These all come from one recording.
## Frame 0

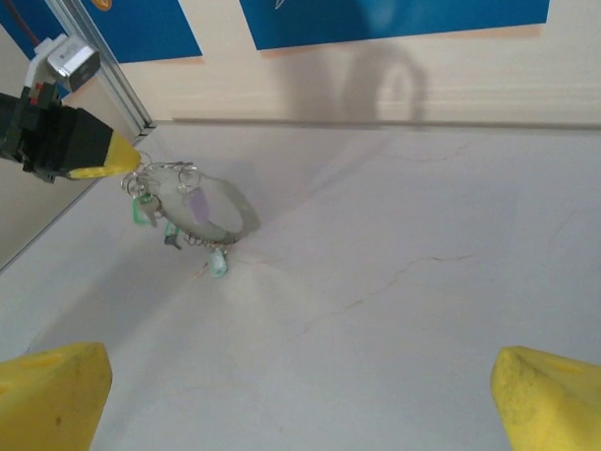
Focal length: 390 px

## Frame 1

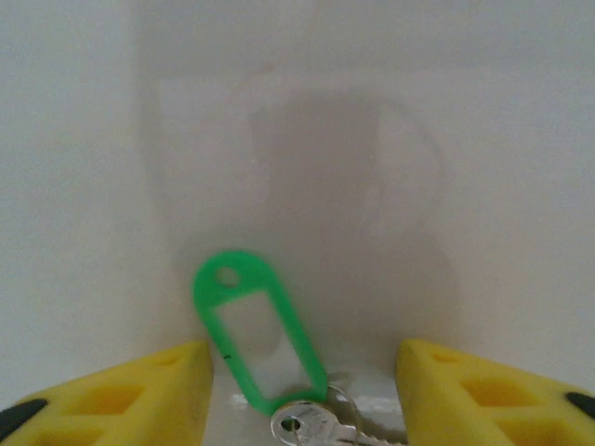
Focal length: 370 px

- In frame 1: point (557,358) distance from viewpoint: 8.8 centimeters
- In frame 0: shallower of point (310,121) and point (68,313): Point (68,313)
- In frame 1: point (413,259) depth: 8.4 centimeters
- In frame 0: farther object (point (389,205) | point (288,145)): Point (288,145)
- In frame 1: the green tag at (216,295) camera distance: 8.7 centimeters
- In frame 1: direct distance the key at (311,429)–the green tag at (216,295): 4.3 centimeters
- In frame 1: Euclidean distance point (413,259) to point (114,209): 7.0 centimeters
